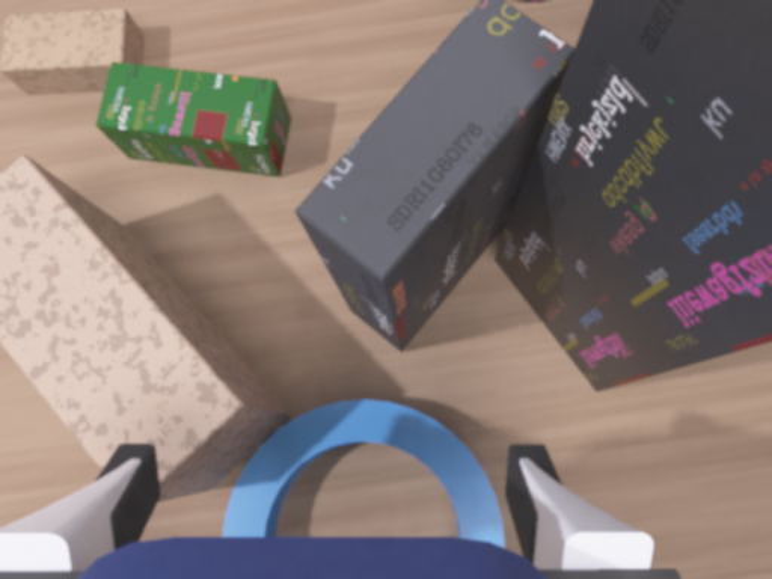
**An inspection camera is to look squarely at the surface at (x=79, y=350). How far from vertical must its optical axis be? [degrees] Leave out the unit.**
0

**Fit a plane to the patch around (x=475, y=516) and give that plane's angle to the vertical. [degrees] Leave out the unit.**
90

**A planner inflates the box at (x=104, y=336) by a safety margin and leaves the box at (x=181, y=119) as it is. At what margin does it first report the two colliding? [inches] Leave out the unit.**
1.3

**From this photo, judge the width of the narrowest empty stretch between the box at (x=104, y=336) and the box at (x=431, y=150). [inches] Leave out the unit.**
2.0

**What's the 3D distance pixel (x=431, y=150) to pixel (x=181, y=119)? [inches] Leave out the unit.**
6.2

